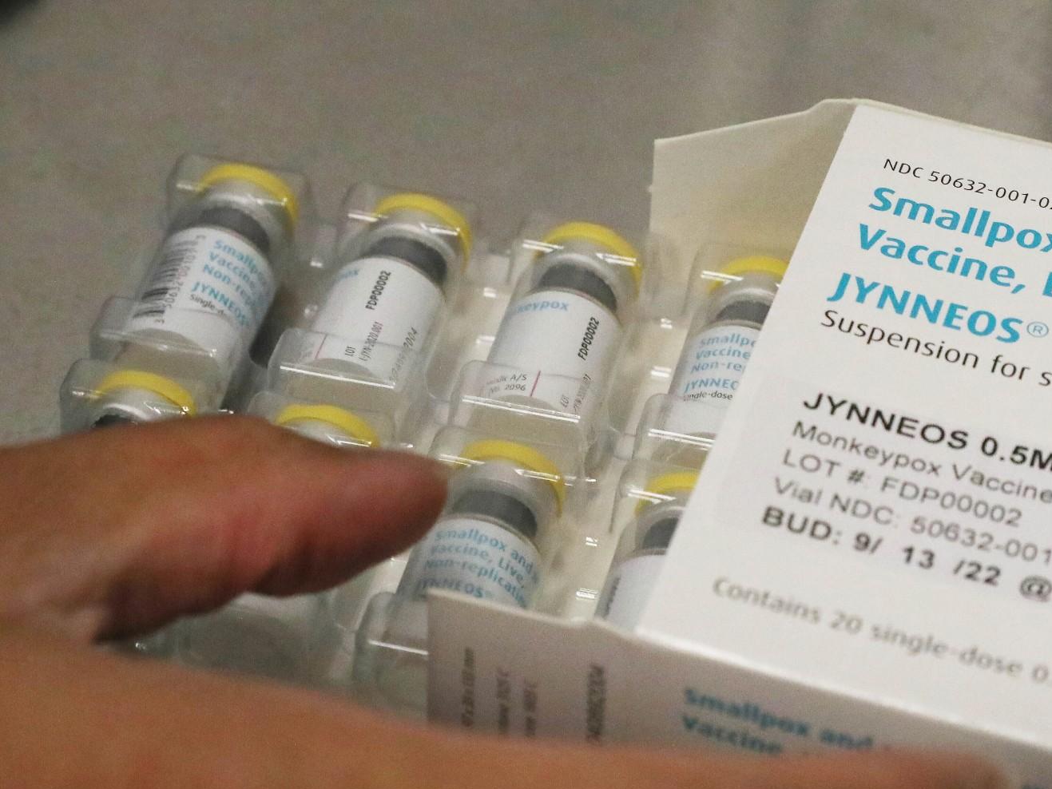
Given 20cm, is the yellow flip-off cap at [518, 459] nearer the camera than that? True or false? False.
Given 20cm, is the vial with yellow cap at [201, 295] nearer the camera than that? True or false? False.
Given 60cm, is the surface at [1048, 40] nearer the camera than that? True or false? True.
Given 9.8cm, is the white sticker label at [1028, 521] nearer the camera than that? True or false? False.
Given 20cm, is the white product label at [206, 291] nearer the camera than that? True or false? False.
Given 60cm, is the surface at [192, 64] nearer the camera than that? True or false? True.
